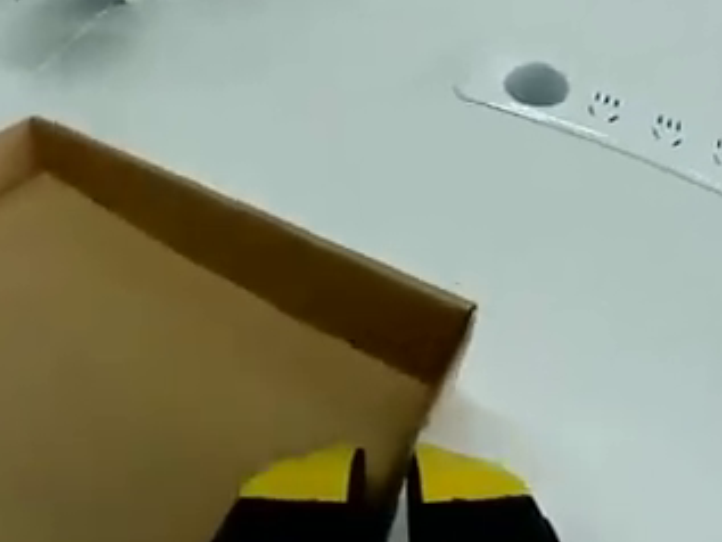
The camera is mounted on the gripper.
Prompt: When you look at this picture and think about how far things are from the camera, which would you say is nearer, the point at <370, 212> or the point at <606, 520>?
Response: The point at <606, 520>

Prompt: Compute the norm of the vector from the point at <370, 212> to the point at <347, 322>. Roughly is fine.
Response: 78 mm

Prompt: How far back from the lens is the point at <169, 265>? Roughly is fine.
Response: 214 mm

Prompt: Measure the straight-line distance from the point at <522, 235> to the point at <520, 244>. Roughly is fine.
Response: 5 mm

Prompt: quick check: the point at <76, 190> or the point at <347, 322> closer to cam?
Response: The point at <347, 322>

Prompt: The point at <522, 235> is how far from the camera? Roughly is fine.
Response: 222 mm

